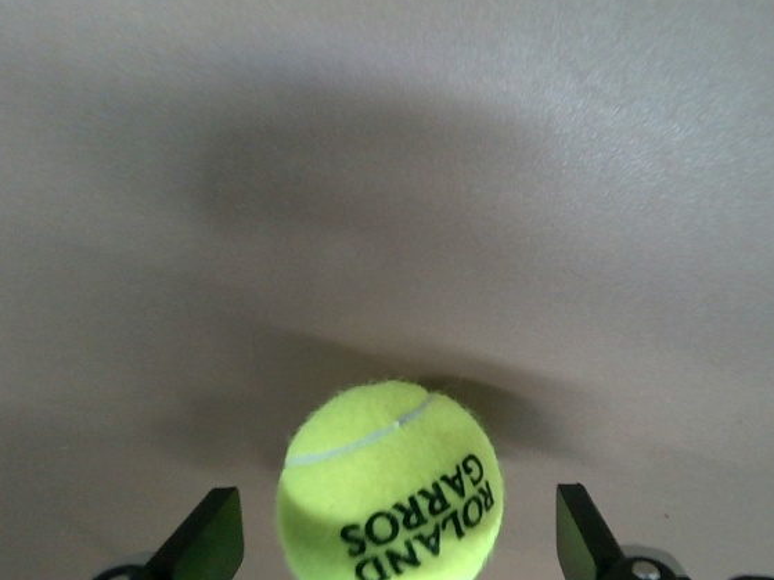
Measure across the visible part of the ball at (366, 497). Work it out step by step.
Actual size ≈ 6.3 cm
Opposite edges: (279, 480), (501, 524)
Size in pixels = √((501 − 279)² + (524 − 480)²) = 226 px
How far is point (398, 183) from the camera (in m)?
0.165
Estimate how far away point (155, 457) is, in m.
0.200
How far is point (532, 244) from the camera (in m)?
0.169
